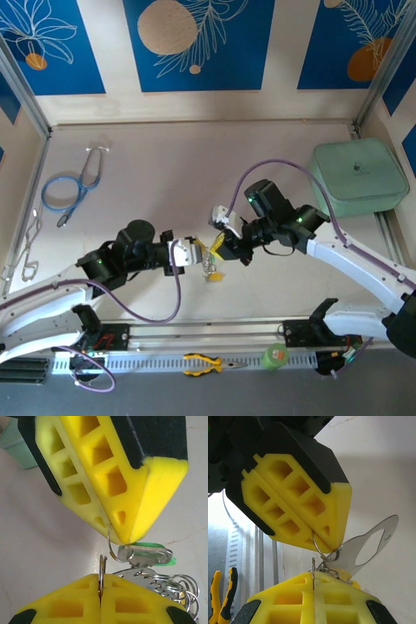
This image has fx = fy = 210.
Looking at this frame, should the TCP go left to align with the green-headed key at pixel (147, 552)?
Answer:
No.
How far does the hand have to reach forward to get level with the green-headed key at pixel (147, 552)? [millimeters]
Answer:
10 mm.
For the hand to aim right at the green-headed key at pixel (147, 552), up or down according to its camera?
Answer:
Up.
